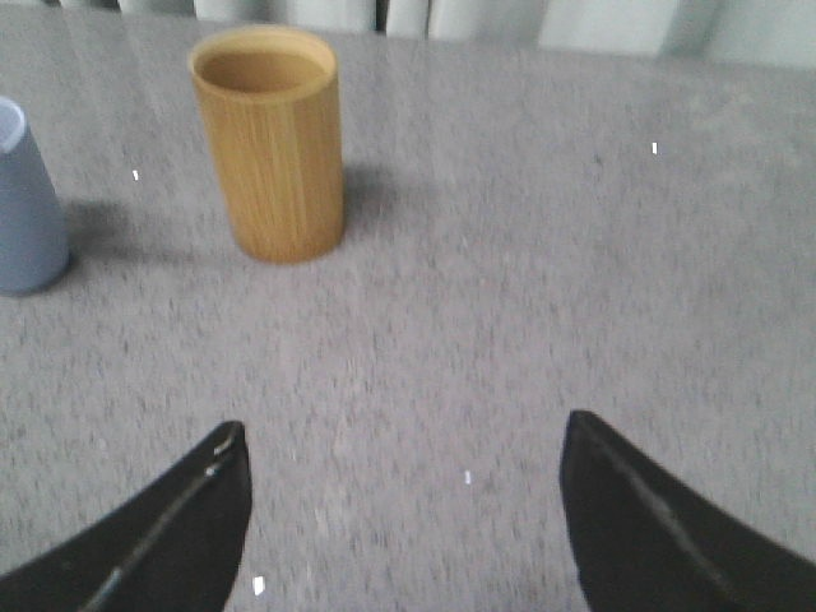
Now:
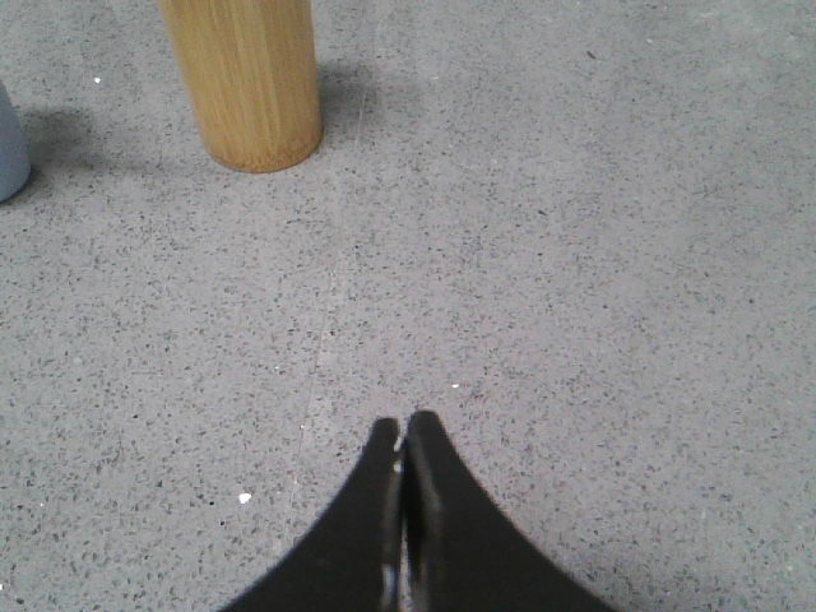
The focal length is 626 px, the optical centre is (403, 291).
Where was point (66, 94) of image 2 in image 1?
[106, 188]
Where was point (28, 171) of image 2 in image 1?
[66, 260]
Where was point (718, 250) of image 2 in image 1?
[725, 349]
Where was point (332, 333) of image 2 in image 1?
[348, 423]
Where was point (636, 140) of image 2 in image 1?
[642, 241]
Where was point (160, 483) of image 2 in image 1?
hidden
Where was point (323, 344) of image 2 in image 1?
[339, 434]
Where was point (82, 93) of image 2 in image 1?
[120, 187]
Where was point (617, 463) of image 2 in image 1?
hidden
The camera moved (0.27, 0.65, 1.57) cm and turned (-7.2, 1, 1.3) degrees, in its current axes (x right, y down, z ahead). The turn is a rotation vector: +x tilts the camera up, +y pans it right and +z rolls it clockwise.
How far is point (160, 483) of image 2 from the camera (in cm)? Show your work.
Match in image 1: hidden, so can't triangulate
Depth by eye ≈ 28.5 cm
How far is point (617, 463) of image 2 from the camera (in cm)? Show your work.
Match in image 1: hidden, so can't triangulate
Depth by eye ≈ 29.6 cm
